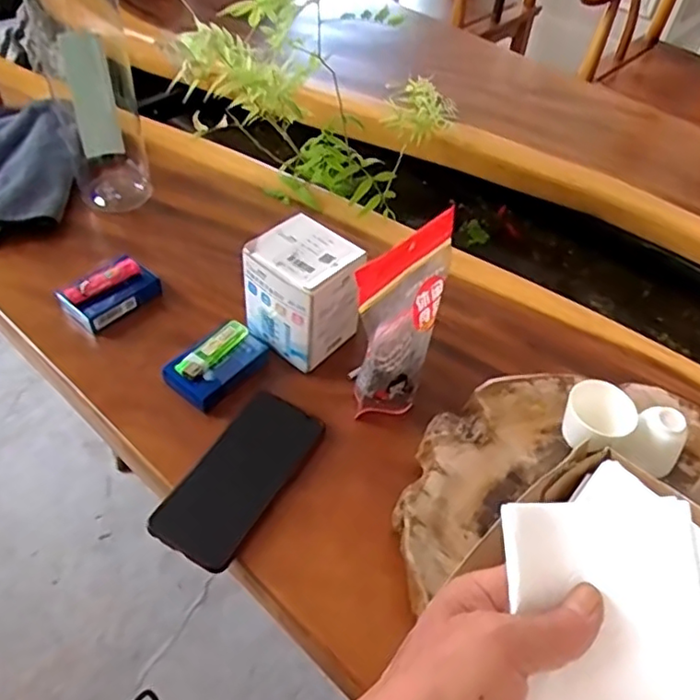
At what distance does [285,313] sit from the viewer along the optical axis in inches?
22.93

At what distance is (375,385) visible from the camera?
551 mm

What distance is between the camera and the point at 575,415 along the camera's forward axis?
0.509 m

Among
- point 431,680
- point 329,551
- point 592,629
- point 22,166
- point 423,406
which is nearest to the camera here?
point 431,680

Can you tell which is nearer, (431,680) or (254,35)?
(431,680)

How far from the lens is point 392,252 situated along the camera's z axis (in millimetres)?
465

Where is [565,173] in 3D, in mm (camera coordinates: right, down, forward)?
(315, -259, 901)

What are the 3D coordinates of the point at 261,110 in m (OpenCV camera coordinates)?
(-0.116, -0.312, 0.802)

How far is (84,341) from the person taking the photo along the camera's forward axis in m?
0.642

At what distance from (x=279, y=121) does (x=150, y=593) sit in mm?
903

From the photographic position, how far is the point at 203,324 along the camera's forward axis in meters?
0.701

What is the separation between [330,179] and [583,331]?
1.213ft

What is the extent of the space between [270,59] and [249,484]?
53.7 cm

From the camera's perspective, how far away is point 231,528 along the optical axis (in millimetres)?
495

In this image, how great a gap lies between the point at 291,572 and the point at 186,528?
92 millimetres

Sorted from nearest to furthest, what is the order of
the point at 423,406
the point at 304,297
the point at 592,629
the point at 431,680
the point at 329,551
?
the point at 431,680 → the point at 592,629 → the point at 329,551 → the point at 304,297 → the point at 423,406

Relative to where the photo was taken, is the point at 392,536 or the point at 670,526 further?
the point at 392,536

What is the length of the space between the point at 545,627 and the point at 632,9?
5.967ft

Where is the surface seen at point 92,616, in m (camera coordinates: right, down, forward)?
(-0.482, 0.499, 1.150)

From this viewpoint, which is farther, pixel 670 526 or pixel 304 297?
pixel 304 297

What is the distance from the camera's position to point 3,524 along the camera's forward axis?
4.032ft

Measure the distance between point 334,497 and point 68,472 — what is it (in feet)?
3.269

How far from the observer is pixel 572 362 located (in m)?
0.666
